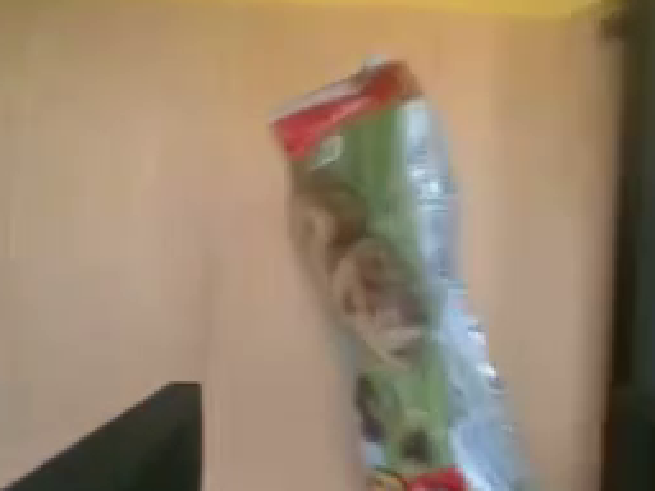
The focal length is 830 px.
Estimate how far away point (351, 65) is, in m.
0.205
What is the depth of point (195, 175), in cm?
20.1
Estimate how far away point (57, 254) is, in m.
0.197
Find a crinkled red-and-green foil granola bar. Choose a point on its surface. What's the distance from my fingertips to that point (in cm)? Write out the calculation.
Where the fingertips would meet: pixel (403, 443), depth ≈ 10.9 cm
Crinkled red-and-green foil granola bar: pixel (413, 423), depth ≈ 17.8 cm
Ahead = object depth − fingertip depth = 17.8 − 10.9 = 6.9 cm
Right of the fingertips ≈ 0.9 cm
Down from the fingertips ≈ 0.8 cm
Straight-line distance = √(ahead² + right² + down²) = √(6.9² + 0.9² + 0.8²) = 7.0 cm
